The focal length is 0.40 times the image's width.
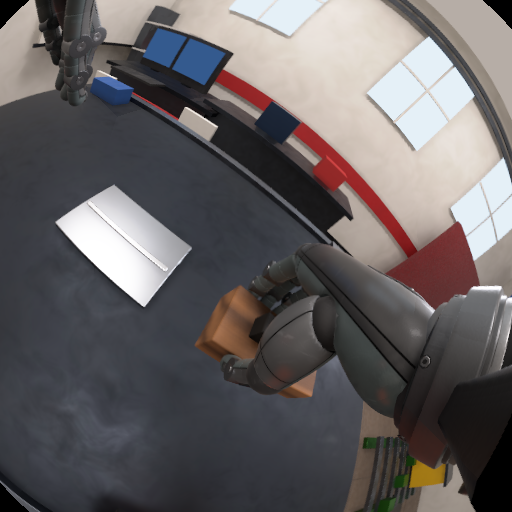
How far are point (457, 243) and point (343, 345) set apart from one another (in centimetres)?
335.5

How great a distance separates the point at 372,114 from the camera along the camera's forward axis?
1.79 meters

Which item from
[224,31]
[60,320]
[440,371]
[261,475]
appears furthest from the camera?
[224,31]

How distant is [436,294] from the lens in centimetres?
248.6

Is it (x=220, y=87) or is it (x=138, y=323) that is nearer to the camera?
(x=138, y=323)

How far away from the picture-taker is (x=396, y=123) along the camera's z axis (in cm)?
170.1

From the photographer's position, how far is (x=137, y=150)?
0.52 m

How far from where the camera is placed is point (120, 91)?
541 millimetres

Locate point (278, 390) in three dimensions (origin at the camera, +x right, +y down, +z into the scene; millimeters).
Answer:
(13, 77, 101)

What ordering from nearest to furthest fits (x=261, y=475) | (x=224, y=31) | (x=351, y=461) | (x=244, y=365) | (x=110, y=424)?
(x=244, y=365) → (x=110, y=424) → (x=261, y=475) → (x=351, y=461) → (x=224, y=31)

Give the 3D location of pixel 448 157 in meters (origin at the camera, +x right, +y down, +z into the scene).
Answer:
(2.574, -1.317, 1.661)

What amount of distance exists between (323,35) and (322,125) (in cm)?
125.1

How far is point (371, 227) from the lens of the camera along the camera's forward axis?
2695 millimetres

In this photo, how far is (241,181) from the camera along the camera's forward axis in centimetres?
77.4

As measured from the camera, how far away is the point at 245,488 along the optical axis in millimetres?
202

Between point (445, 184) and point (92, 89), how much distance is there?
3.69 metres

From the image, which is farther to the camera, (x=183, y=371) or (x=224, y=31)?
(x=224, y=31)

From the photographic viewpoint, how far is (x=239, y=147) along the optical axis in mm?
1532

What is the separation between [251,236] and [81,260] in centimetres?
45.7

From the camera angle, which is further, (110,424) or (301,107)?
(301,107)

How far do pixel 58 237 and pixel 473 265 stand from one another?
164.22 inches

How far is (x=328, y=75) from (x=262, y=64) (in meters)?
0.81

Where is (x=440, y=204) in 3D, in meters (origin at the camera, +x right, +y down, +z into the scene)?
(2.679, -0.748, 2.077)
